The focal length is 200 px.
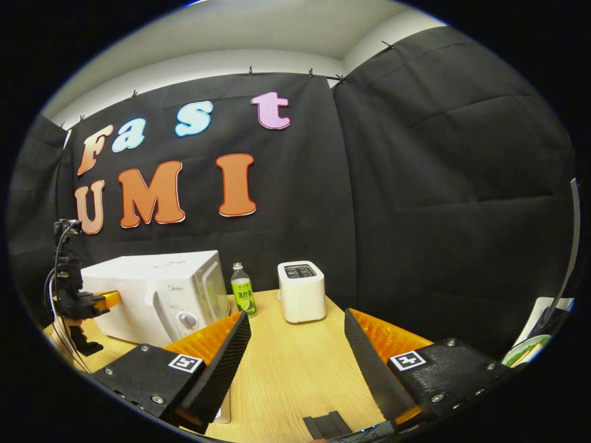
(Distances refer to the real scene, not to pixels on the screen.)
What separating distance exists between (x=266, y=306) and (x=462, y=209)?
2.504 ft

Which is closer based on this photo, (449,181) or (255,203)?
(449,181)

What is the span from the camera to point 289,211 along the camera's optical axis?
36.27 inches

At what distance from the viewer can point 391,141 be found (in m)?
0.73

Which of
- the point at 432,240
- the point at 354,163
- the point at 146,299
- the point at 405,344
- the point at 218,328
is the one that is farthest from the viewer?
the point at 354,163

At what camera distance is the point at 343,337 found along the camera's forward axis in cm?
39.7

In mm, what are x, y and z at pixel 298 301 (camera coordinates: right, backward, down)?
(8, -496, 248)

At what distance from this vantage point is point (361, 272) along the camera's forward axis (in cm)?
93.7

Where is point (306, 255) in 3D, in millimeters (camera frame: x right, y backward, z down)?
(55, -929, 183)

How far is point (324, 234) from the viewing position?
0.95 metres

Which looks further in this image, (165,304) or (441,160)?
(441,160)

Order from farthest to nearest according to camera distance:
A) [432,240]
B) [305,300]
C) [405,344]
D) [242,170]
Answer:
[242,170] → [432,240] → [305,300] → [405,344]

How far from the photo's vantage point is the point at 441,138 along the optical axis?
510 millimetres

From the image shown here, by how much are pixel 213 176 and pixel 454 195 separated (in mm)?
971

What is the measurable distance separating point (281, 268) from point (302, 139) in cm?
72.0

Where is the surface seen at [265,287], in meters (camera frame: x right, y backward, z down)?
(-0.147, -0.889, 0.361)

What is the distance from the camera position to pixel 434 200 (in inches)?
22.66

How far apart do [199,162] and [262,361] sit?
895 mm

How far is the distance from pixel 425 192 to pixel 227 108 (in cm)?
101.7

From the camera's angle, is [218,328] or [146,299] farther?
[146,299]

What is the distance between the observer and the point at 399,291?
27.66 inches

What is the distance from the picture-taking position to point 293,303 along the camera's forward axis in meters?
0.50

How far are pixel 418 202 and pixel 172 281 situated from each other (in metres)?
0.81
